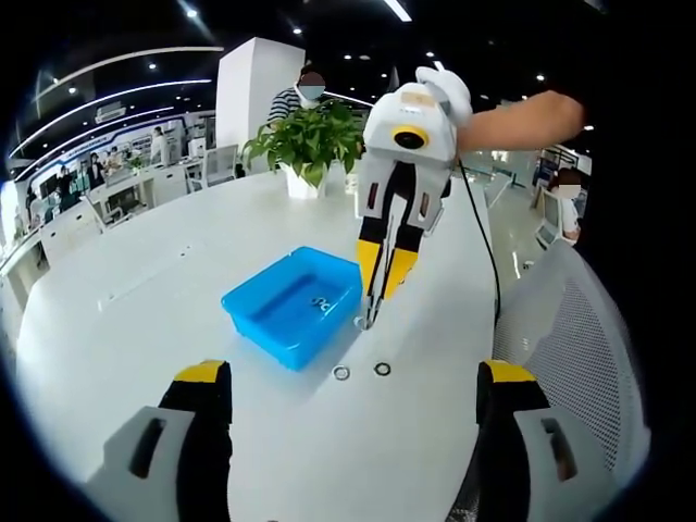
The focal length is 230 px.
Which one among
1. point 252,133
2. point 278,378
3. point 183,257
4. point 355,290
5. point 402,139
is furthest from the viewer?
point 252,133

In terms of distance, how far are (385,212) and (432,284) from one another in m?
0.231

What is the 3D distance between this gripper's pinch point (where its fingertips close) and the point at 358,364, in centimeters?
14.3

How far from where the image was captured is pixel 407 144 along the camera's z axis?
155 mm

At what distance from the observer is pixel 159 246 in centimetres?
43.6

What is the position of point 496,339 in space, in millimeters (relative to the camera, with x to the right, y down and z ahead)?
(227, 122, 295)

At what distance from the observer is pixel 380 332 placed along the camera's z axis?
29.0cm

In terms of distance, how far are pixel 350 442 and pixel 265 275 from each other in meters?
0.234

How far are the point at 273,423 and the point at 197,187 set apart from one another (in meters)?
2.713

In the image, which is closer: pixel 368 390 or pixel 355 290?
pixel 368 390

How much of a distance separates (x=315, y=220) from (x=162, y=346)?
1.540 feet

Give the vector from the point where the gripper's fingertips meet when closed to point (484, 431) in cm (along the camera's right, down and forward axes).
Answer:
(4.4, 0.3, -6.0)

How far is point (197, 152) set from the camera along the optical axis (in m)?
2.445

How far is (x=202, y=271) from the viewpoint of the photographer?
37.1 cm

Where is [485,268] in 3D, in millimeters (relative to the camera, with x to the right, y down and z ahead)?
(294, 13, 447)

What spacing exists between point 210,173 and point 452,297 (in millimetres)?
2646

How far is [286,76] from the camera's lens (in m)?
2.496

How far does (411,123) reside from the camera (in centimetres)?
13.6

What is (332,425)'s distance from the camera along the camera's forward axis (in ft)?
0.590

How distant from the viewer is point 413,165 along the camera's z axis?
0.640ft

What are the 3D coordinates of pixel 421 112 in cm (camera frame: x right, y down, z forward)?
(4.8, -10.4, 13.0)

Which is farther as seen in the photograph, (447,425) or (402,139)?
(447,425)

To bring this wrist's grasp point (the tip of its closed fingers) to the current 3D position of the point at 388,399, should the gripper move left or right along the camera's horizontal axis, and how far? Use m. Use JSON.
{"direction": "right", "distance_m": 0.035}

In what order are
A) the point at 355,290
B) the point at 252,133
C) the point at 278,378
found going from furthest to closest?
the point at 252,133 > the point at 355,290 > the point at 278,378

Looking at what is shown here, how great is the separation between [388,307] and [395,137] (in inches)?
9.56

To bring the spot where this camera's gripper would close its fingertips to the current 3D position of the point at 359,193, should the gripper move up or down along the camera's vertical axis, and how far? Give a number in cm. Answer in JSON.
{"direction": "up", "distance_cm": 12.2}

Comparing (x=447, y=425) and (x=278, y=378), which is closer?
(x=447, y=425)
